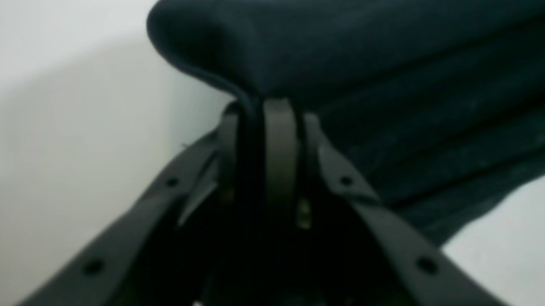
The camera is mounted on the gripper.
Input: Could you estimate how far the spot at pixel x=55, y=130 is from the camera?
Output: About 20.3 centimetres
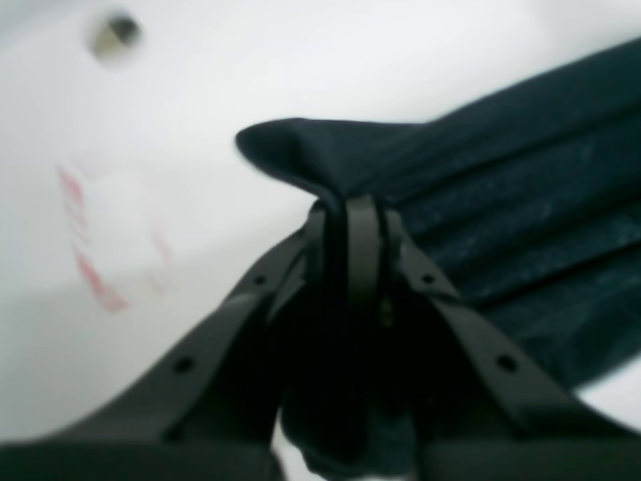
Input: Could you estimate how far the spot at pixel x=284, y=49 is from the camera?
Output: About 36.4 centimetres
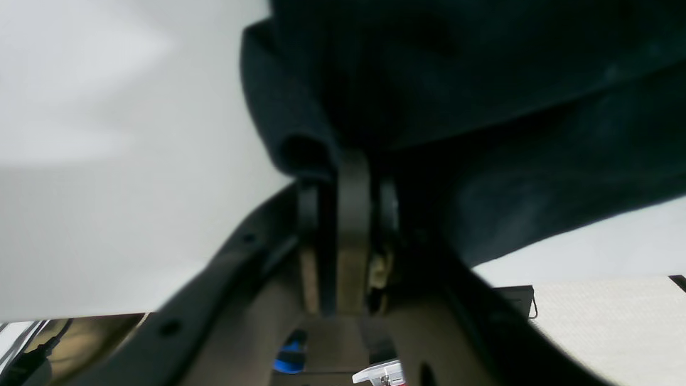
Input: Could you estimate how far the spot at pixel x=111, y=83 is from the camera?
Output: About 12.3 centimetres
